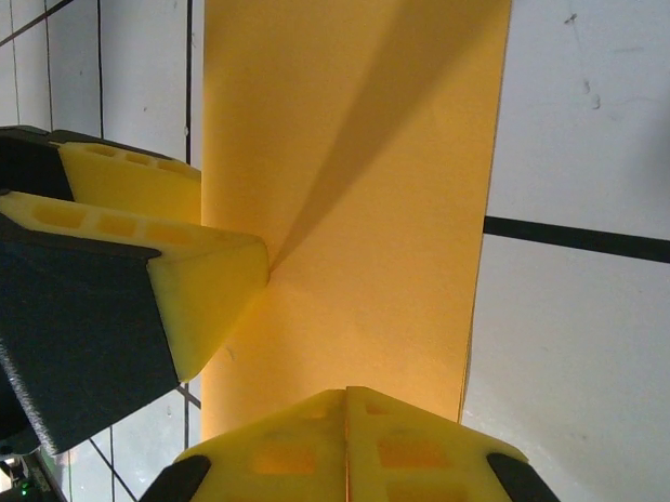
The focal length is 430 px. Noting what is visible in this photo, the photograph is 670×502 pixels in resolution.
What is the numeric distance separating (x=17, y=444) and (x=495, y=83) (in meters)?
0.14

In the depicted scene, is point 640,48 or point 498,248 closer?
point 640,48

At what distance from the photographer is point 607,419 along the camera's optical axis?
0.269 feet

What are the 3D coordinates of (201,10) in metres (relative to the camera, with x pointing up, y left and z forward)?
(0.093, 0.051, 0.164)

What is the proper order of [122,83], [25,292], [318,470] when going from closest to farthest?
[318,470] < [25,292] < [122,83]

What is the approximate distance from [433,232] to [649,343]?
4.8cm

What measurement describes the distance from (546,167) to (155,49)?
0.593 feet

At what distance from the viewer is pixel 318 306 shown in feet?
0.42

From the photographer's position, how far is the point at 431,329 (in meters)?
0.11

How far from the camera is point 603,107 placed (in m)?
0.08

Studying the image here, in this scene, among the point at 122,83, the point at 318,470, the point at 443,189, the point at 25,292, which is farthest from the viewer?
the point at 122,83

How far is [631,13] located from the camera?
0.07 meters

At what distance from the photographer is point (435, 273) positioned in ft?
0.34

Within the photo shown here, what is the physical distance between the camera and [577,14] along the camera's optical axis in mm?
80

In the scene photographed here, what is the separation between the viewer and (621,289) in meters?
0.08

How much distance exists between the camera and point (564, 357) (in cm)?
8.6

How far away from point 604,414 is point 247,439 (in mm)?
68

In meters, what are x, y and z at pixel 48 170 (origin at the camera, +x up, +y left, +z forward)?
(0.025, 0.090, 0.134)

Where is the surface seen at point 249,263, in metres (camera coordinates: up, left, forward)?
(-0.003, 0.024, 0.119)

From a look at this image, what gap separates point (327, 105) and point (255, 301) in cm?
6.7

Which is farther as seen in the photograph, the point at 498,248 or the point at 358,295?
the point at 358,295

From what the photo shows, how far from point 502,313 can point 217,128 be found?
0.377ft

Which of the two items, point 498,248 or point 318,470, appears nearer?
point 318,470
